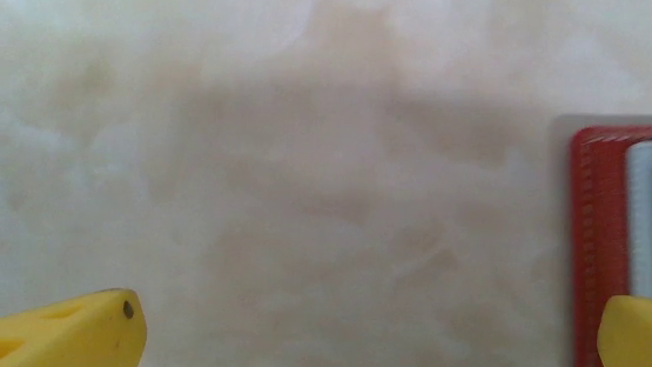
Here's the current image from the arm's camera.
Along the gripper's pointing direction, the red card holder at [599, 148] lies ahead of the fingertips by 3cm.
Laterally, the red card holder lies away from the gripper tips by 6cm right.
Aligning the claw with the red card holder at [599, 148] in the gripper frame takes 6cm right and 2cm up.
